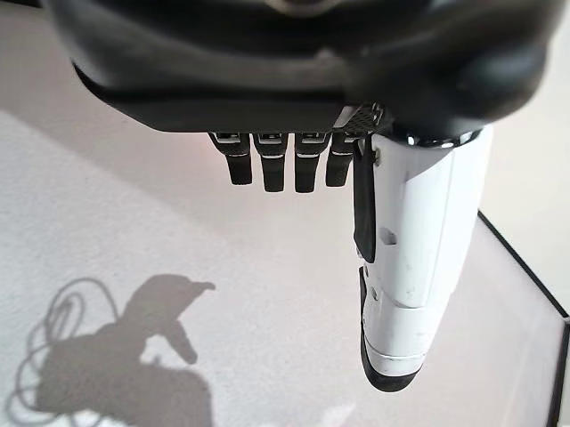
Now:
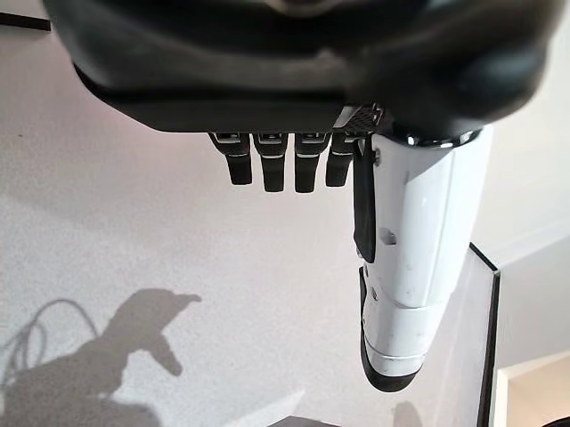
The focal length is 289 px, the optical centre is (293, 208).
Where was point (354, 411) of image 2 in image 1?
out of view
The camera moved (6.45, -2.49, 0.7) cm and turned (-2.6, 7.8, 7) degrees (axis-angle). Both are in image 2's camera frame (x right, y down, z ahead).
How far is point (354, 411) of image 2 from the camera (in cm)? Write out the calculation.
In image 1: out of view, so can't triangulate
Depth by eye ≈ 61.3 cm
